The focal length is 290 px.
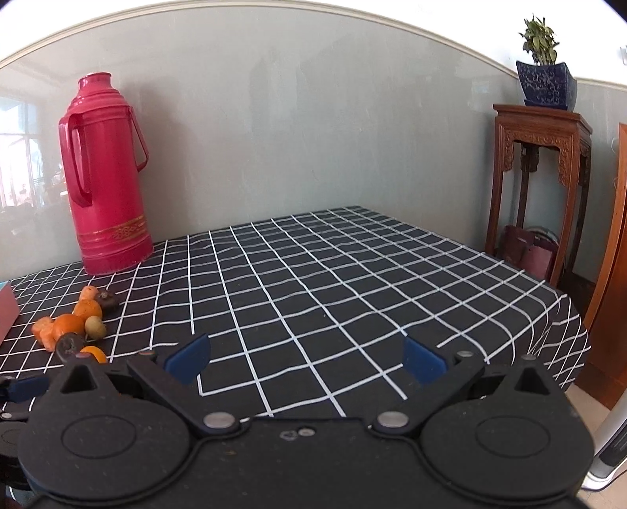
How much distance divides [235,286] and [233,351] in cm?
12.8

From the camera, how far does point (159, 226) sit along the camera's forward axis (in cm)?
56.3

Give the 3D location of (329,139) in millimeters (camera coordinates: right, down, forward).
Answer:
(40, -274, 665)

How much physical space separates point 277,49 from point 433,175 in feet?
1.88

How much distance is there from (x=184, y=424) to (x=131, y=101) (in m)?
0.64

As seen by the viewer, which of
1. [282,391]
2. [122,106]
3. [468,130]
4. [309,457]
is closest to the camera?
[309,457]

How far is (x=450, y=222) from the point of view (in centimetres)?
92.1

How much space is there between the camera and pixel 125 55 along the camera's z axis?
1.353 ft

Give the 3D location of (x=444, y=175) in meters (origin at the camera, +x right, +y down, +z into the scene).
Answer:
(0.418, -0.253, 0.850)

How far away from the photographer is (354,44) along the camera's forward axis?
0.60 metres

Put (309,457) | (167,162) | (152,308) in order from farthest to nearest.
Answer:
(167,162) → (152,308) → (309,457)

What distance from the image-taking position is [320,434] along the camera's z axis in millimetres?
51

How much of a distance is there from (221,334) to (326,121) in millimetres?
558

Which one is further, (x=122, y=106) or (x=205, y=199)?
(x=205, y=199)

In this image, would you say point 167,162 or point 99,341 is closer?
point 99,341

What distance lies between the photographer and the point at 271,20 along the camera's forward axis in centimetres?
51.1

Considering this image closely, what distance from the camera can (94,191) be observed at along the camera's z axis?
1.198ft

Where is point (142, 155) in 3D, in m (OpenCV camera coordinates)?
(-0.336, -0.199, 0.489)

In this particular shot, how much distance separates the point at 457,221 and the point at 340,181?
0.49m

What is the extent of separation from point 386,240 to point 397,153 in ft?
1.25

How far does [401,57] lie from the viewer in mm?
665

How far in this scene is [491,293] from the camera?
30.2cm
